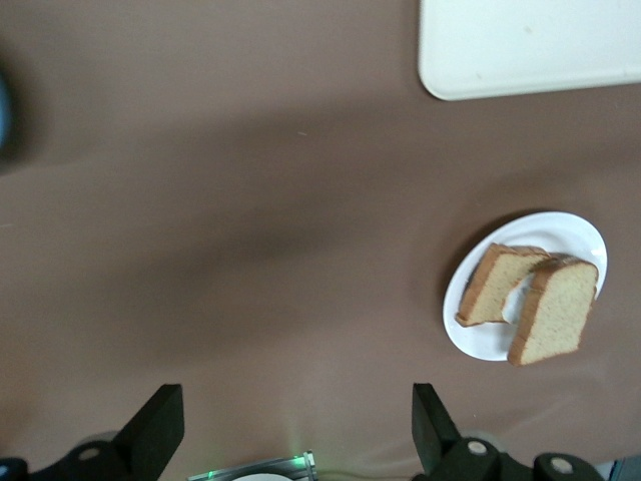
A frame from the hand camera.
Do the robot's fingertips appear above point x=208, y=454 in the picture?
yes
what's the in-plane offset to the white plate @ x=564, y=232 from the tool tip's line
right 11.9 in / up 2.0 in
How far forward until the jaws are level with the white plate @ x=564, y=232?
12.1 in
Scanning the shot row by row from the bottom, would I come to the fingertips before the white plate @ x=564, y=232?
yes
